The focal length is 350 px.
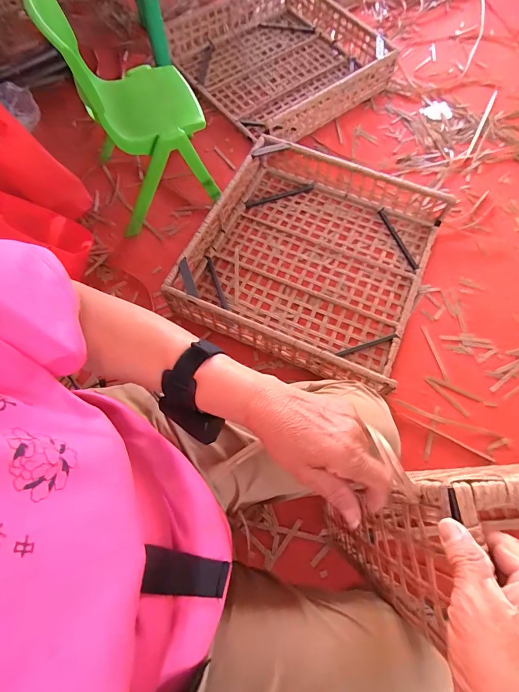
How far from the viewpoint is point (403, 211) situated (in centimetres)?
108.2

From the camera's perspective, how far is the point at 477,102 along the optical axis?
1.282 meters

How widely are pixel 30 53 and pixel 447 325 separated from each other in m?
1.537

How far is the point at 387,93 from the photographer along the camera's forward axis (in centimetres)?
128.5

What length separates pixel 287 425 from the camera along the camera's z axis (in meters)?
0.296

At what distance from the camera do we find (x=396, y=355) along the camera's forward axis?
3.128ft

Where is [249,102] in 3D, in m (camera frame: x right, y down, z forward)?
(-0.032, -0.856, 1.210)

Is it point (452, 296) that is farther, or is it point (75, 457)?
point (452, 296)

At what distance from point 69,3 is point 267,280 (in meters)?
1.305

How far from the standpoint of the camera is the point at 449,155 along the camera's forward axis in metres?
1.203

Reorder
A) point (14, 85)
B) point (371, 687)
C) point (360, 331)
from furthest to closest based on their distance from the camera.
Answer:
point (14, 85), point (360, 331), point (371, 687)

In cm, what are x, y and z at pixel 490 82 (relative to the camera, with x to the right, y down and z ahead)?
(90.4, -103.5, 132.8)

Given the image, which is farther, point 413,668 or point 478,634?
point 413,668

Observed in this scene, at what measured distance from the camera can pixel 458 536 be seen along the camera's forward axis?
0.247 meters

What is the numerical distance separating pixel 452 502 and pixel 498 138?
1.473m

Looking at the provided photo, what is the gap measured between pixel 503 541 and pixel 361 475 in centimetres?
10.4

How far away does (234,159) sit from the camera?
1.187 metres

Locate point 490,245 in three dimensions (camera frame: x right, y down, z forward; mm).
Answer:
(733, -321, 1088)

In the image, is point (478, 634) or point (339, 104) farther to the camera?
point (339, 104)

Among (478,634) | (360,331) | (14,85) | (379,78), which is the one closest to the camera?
(478,634)

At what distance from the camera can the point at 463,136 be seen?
4.056 feet

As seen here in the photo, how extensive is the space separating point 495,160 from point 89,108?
50.32 inches

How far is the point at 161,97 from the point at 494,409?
1.141 metres
